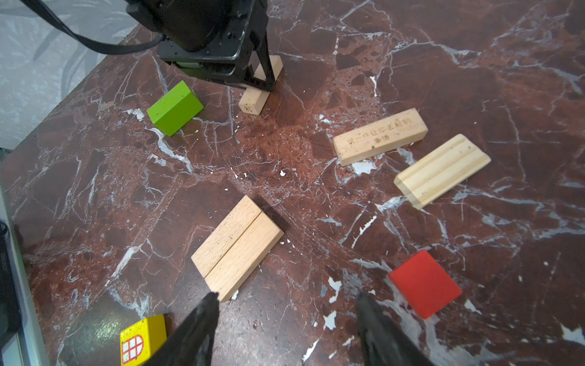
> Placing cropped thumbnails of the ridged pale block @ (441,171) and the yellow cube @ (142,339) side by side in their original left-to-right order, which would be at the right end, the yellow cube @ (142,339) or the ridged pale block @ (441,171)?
the ridged pale block
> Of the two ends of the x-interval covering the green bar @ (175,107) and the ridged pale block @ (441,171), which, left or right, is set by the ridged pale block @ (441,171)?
right
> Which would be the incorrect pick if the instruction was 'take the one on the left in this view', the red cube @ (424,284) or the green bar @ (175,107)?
the red cube
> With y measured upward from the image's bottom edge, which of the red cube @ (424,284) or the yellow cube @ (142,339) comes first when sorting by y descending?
the red cube
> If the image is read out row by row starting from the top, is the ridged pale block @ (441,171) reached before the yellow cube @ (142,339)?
yes
